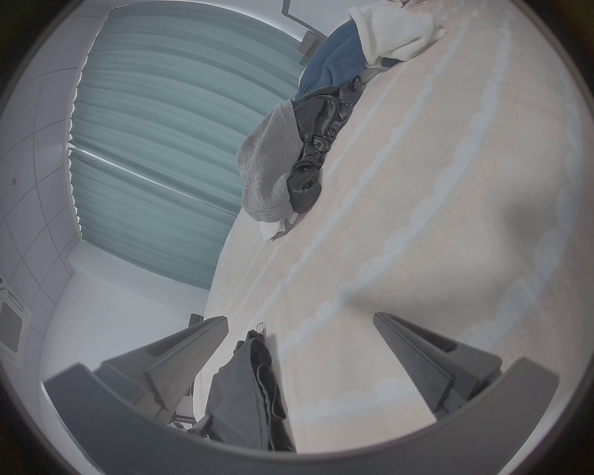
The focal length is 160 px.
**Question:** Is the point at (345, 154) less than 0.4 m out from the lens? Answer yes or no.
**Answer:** Yes.

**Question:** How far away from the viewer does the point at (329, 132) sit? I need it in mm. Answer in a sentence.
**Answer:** The depth of the point at (329, 132) is 246 mm.

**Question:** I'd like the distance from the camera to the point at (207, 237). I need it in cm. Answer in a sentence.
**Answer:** The z-distance from the camera to the point at (207, 237) is 180 cm.

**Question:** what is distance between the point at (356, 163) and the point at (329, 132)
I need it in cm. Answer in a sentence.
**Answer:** The actual distance between the point at (356, 163) and the point at (329, 132) is close to 12 cm.

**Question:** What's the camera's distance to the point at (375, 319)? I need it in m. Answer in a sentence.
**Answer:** The point at (375, 319) lies at roughly 0.09 m from the camera.

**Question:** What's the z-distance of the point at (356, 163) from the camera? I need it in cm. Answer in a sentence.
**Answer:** The point at (356, 163) appears at a camera distance of 17 cm.

